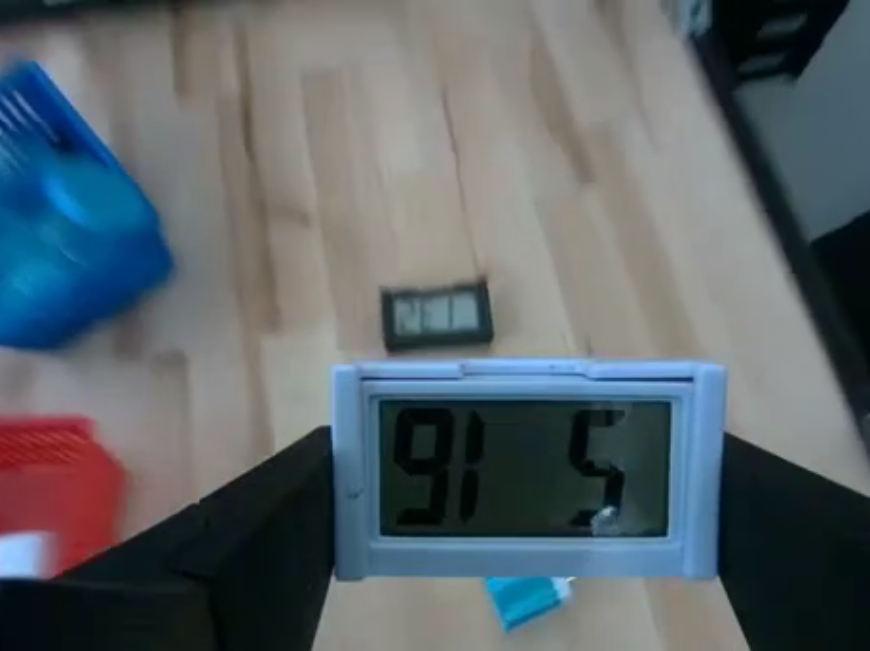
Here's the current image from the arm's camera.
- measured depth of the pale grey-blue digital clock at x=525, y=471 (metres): 0.093
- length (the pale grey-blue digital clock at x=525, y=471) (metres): 0.059
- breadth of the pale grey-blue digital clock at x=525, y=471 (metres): 0.033
